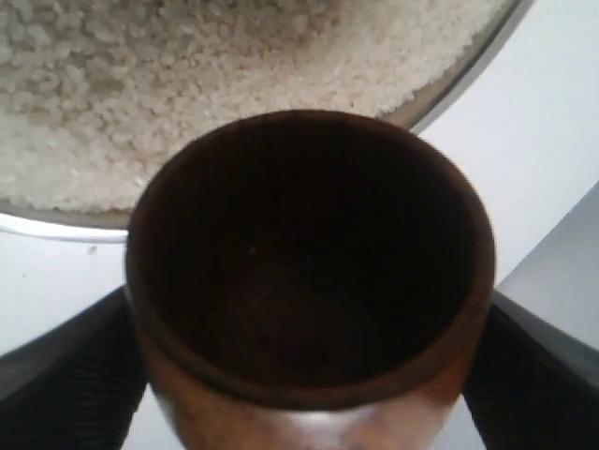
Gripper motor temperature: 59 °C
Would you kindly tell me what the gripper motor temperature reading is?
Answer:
The gripper motor temperature is 59 °C.
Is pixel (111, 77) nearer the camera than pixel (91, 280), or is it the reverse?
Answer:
Looking at pixel (111, 77) and pixel (91, 280), the camera sits closer to pixel (111, 77).
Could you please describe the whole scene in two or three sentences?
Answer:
A dark brown, hollow cup-like object is held close to the camera, with dark gripper fingers visible on either side near the bottom. Behind it, at the top, is a round container filled with pale grains that look like rice. The container rests on a white surface, with a greyer area to the right.
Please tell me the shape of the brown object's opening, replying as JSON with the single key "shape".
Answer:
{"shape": "round"}
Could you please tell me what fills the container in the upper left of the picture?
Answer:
It is filled with pale grains that look like rice.
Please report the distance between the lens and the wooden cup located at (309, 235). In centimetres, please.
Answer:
The wooden cup located at (309, 235) has a depth from the camera of 13.0 cm.
